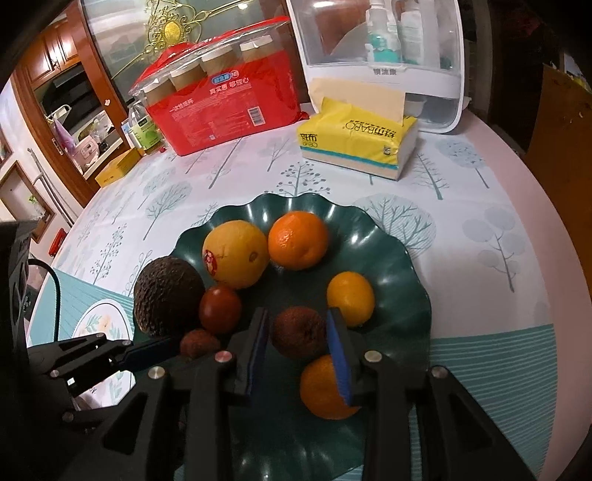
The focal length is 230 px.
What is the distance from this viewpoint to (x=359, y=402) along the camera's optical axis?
6.4 centimetres

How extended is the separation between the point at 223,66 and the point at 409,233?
37.2 centimetres

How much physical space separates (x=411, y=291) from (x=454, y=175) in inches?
7.39

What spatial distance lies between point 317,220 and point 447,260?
0.116 metres

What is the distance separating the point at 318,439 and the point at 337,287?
98 millimetres

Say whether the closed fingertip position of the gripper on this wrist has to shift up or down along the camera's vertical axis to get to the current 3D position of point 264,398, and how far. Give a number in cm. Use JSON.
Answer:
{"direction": "down", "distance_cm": 6.0}

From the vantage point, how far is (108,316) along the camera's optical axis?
20.6 centimetres

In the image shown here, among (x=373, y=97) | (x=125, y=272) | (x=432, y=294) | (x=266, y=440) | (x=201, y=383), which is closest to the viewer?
(x=201, y=383)

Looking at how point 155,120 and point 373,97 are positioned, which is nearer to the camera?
point 373,97

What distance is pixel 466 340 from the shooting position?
0.121m

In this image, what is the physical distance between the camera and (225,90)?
0.959 feet

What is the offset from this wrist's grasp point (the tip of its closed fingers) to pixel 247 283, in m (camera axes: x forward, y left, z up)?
(0.031, 0.037, 0.015)

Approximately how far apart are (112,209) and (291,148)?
424mm

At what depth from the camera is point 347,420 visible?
0.340 feet

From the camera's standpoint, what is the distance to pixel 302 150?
0.278 m

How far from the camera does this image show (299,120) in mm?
374

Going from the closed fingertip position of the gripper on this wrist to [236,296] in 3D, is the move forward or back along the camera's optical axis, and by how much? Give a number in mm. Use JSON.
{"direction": "forward", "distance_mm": 23}

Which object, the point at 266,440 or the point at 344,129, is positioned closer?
the point at 266,440

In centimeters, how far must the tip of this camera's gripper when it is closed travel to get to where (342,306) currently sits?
2.7

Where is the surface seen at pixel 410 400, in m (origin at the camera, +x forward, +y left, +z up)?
(0.063, -0.042, -0.054)

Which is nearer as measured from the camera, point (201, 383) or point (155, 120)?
point (201, 383)

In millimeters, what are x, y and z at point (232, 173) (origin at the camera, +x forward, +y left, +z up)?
(308, 95, 119)

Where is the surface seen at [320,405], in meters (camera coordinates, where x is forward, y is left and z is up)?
(0.099, -0.012, -0.079)

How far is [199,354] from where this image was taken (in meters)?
0.131

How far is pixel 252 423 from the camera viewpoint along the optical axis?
119 mm

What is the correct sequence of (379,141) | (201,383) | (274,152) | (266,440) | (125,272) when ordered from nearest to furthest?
(201,383) < (266,440) < (379,141) < (125,272) < (274,152)

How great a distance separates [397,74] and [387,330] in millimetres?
306
